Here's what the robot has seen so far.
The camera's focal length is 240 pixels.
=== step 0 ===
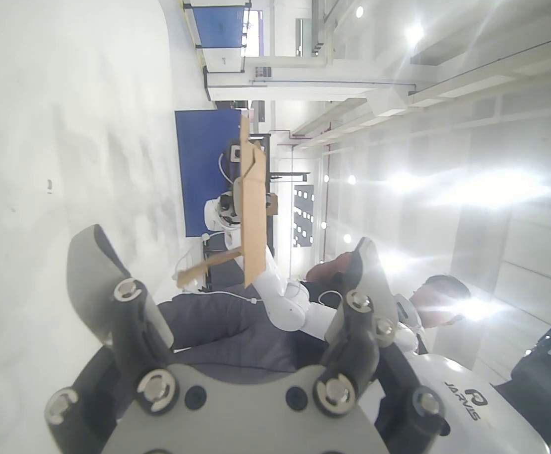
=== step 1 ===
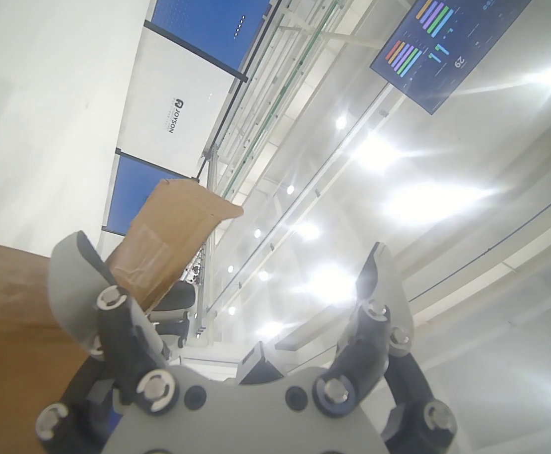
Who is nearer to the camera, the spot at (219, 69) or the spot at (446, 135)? the spot at (219, 69)
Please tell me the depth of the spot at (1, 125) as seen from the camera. 12.5 cm
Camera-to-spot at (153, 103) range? 268.2 cm
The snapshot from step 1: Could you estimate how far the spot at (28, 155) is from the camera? 16.8 cm
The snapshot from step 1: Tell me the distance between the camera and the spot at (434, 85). 281.2 cm
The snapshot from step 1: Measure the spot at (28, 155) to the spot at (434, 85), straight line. 365.7 cm
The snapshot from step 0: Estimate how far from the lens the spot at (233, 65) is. 571.0 cm
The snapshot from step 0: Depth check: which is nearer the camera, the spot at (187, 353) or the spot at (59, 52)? the spot at (59, 52)
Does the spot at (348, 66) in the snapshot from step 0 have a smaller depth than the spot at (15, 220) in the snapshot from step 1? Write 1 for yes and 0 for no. 0
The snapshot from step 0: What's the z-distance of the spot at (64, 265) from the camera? 18.5 cm
